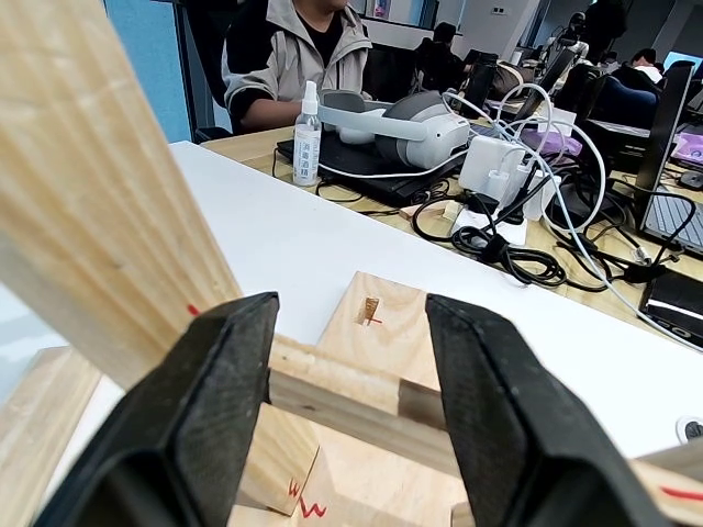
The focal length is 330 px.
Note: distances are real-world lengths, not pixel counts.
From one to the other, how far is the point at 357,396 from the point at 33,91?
10.0 cm

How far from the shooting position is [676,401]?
28.2cm

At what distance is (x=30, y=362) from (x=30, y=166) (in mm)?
232

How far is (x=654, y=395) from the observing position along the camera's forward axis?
0.930 feet

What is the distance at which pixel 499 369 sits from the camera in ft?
0.20

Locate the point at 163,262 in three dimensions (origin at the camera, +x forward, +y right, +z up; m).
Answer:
(0.088, -0.049, 0.005)

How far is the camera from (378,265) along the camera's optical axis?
37.6cm

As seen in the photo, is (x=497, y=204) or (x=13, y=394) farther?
(x=497, y=204)

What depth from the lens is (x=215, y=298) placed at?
106mm

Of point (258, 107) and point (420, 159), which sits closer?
point (420, 159)

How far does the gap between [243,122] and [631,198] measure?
991 mm

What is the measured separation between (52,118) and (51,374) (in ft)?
0.74

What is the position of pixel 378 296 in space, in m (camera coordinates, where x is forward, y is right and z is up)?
(0.289, 0.023, -0.012)

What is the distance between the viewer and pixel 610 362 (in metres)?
0.31

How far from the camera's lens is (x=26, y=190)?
0.07 metres

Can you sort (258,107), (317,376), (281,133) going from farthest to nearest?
(258,107)
(281,133)
(317,376)

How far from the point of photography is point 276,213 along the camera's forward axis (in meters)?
0.43
